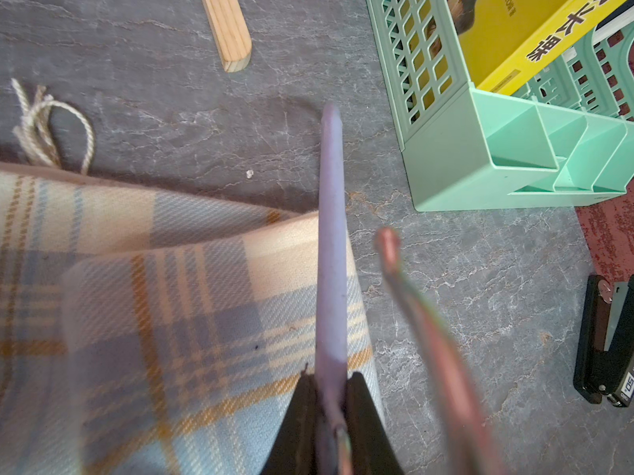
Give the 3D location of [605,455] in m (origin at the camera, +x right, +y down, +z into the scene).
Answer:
(0.304, 0.215, 0.265)

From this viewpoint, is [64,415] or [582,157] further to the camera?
[582,157]

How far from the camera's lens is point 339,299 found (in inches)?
3.80

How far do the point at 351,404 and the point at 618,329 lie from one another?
383 millimetres

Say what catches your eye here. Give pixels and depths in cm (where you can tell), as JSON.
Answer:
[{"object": "thin pale-blue hanger", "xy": [331, 246]}, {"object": "green file holder", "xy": [468, 164], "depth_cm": 20.5}, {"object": "black stapler", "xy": [620, 341], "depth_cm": 26.9}]

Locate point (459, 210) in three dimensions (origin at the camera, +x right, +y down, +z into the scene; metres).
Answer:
(0.158, -0.028, 0.287)

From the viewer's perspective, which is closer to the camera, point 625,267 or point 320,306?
point 320,306

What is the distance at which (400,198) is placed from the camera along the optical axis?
0.878 feet

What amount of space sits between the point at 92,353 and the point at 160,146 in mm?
138

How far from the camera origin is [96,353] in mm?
134

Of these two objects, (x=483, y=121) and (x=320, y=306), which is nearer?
(x=320, y=306)

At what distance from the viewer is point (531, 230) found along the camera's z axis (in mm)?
320

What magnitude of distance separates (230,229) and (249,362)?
0.081 meters

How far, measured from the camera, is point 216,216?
0.616ft

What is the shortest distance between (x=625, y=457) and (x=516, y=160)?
32.8cm

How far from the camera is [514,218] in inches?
12.43

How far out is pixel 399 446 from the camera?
20.4 centimetres

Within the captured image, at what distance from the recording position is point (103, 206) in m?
0.173
